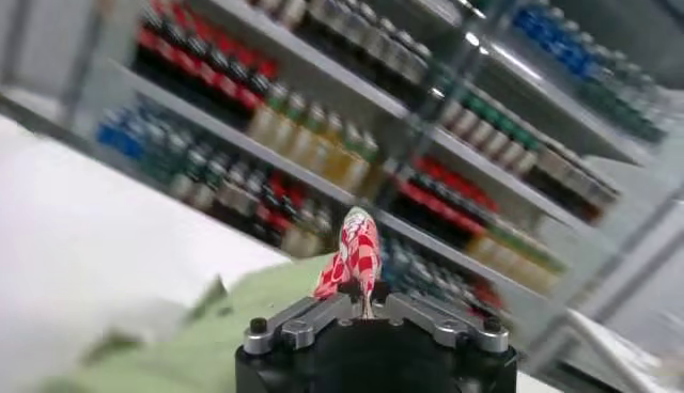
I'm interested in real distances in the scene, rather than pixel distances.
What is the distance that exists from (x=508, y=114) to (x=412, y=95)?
37.9 centimetres

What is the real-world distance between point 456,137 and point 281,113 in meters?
0.643

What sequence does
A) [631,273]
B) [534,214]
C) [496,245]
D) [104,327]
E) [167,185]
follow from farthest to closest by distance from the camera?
1. [631,273]
2. [534,214]
3. [496,245]
4. [167,185]
5. [104,327]

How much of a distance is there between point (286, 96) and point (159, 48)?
0.415m

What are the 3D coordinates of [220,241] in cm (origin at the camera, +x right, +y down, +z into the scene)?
(-18.3, 6.1, 51.3)

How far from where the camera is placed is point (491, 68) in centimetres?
136.6

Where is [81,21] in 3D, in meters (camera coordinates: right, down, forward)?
(-1.200, -0.809, 1.581)

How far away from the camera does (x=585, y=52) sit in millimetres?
1259

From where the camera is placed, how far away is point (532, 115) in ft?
5.000

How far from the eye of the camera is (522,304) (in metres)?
1.745

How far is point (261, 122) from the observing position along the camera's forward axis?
1.194 meters

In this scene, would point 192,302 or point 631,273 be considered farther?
point 631,273

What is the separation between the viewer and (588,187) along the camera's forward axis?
4.600ft

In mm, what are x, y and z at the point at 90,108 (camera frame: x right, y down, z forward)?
(-905, -324, 1233)

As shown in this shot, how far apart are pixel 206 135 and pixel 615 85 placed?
5.183 feet

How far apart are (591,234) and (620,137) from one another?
0.413 metres

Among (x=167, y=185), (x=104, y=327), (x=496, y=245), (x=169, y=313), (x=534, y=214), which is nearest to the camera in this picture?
(x=104, y=327)

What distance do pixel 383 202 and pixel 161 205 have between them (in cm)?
81.8

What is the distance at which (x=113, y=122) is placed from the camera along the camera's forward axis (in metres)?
1.153

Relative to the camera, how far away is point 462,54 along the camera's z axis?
1071 mm

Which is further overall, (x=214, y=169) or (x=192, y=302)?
(x=214, y=169)

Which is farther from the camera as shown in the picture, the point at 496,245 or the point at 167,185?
the point at 496,245

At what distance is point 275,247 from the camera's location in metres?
1.340
